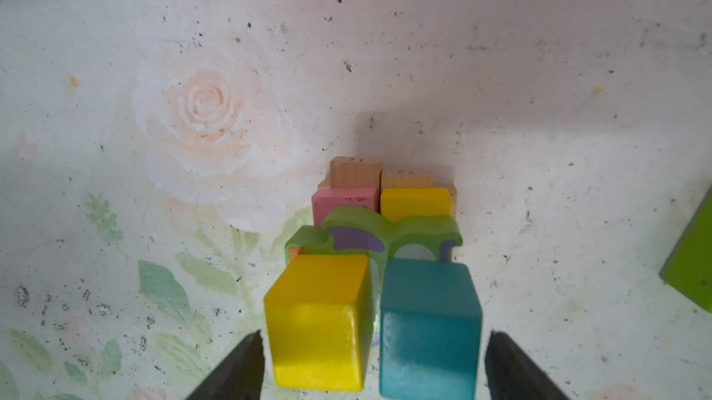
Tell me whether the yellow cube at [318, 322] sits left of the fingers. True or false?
True
